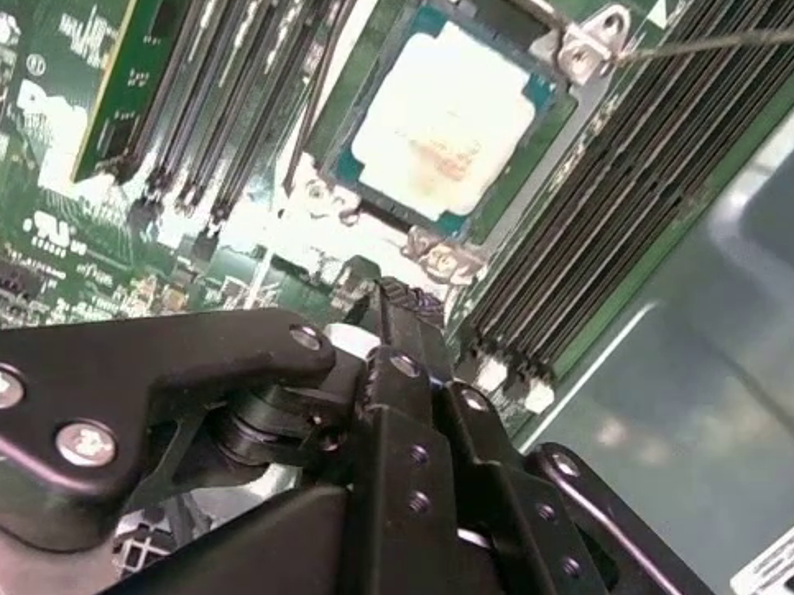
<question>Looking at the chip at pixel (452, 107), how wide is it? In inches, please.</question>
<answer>Roughly 1.7 in.</answer>
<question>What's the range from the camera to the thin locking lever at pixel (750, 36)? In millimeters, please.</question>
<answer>Roughly 180 mm.</answer>
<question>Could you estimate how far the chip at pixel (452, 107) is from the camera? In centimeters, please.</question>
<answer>Roughly 18.4 cm.</answer>
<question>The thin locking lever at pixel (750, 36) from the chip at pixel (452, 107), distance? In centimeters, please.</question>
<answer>Roughly 8.5 cm.</answer>
